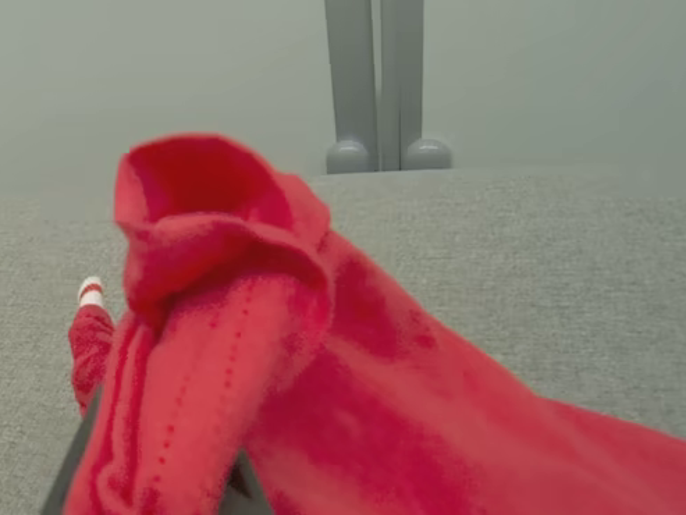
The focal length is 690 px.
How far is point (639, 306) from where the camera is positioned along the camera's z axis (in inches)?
10.77

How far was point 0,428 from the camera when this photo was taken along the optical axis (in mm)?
232

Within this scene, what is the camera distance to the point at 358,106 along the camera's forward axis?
0.676 meters

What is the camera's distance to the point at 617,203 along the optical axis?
341mm

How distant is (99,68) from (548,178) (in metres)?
0.477

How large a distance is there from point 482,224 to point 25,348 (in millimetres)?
204

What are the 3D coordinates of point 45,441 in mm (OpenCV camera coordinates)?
(-104, 66, 226)

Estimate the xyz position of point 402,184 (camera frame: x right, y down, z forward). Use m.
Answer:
(0.027, -0.035, 0.371)

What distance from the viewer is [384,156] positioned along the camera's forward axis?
70.1cm

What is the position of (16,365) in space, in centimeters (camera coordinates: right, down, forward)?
(-13.3, 4.4, 26.2)

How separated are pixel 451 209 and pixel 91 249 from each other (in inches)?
6.76

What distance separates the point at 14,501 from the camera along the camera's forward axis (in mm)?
206

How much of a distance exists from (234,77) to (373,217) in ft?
1.237

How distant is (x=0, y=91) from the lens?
697 millimetres

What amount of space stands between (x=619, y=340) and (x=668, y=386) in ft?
0.075

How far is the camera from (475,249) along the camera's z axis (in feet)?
1.026

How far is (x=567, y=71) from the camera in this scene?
63.6cm
